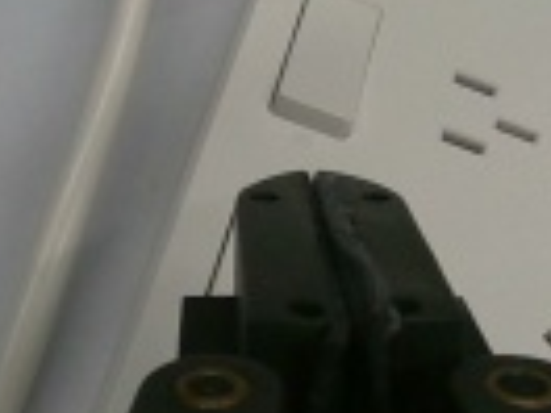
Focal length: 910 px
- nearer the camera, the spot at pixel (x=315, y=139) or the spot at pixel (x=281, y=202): The spot at pixel (x=281, y=202)
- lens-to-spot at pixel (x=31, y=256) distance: 14.1 centimeters
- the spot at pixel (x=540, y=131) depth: 16.1 centimeters
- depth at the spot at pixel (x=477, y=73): 16.4 centimeters
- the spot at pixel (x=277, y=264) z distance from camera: 8.9 centimeters
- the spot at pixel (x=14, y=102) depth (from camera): 16.8 centimeters
